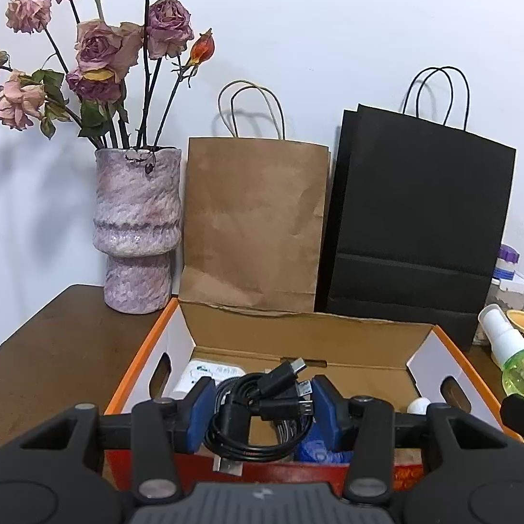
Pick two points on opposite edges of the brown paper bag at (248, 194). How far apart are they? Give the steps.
True span ≈ 20.6 cm
Edges: (186, 188), (324, 202)
Span in pixels = √((324 − 186)² + (202 − 188)²) = 139 px
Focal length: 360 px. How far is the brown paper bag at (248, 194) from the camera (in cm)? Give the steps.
Depth = focal length × true span ÷ span in pixels = 360 × 20.6 ÷ 139 = 53.4 cm
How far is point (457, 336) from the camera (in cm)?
50.7
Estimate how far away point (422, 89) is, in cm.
47.4
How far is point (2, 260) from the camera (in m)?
0.61
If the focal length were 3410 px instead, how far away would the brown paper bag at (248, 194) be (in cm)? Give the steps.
Depth = focal length × true span ÷ span in pixels = 3410 × 20.6 ÷ 139 = 505.4 cm
